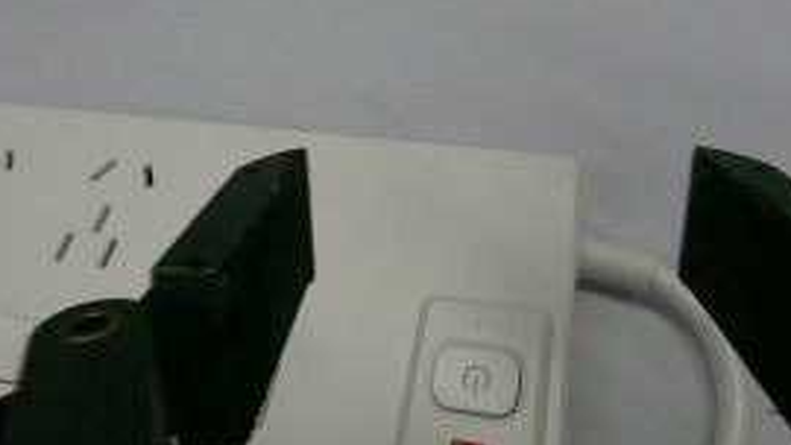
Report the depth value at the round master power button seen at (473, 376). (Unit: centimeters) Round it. 13 cm
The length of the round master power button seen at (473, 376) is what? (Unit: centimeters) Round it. 2 cm
